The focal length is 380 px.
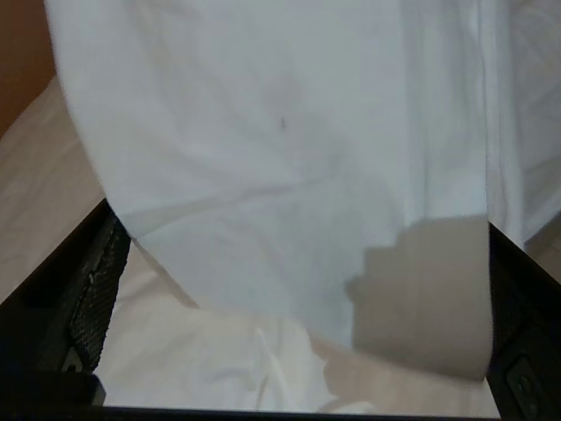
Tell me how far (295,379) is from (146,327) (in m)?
0.143

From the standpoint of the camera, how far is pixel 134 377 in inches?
12.61

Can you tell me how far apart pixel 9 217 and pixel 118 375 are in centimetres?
60.2

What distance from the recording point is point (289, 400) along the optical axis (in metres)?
0.300

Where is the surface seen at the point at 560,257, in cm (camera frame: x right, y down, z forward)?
(48.1, 8.1, 68.6)

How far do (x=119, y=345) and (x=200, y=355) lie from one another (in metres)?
0.090

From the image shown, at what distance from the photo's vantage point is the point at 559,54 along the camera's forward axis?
0.871 feet

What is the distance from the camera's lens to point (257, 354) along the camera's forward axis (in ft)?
0.996

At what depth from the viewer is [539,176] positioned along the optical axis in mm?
275

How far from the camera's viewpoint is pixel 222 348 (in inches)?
12.14

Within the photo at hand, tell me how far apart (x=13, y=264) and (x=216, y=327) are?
49.9cm

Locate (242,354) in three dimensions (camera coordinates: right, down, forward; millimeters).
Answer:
(-30, 116, 304)

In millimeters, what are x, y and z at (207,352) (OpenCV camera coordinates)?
(-60, 118, 310)

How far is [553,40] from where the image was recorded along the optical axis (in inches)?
10.53

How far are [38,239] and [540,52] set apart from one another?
2.261ft

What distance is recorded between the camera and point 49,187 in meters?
0.699

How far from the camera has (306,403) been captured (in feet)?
0.983

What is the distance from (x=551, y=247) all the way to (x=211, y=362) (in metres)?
0.670
